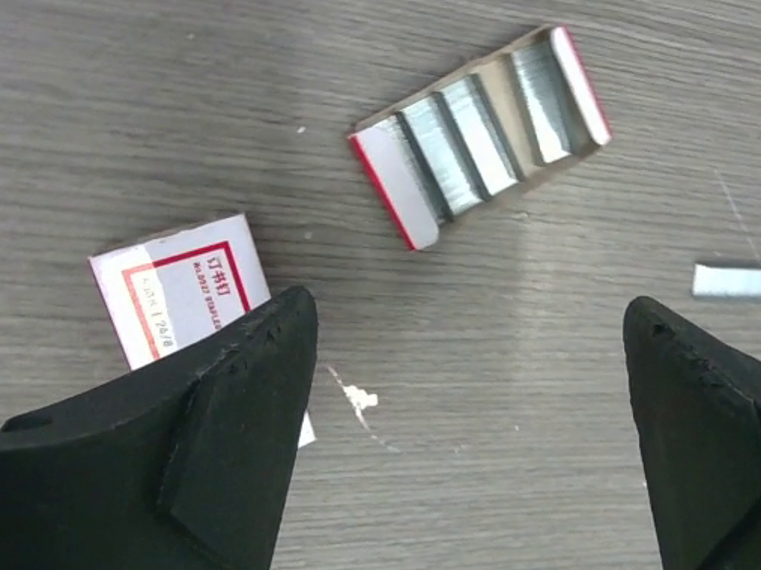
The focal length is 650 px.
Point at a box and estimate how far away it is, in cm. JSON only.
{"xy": [182, 283], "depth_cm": 16.7}
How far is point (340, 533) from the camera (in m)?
0.203
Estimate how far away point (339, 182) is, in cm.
18.7
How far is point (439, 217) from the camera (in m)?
0.197
